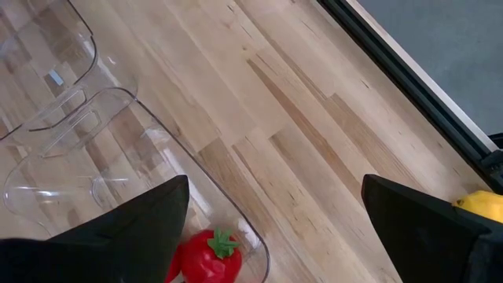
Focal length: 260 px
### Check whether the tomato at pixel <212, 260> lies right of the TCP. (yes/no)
No

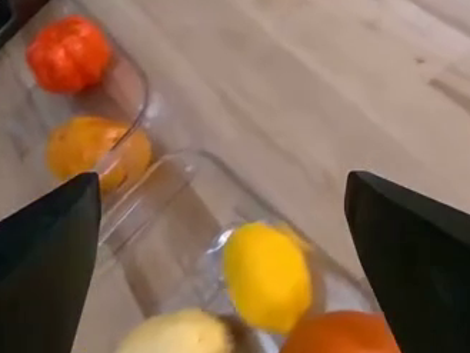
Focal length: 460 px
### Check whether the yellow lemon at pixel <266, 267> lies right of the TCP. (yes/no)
Yes

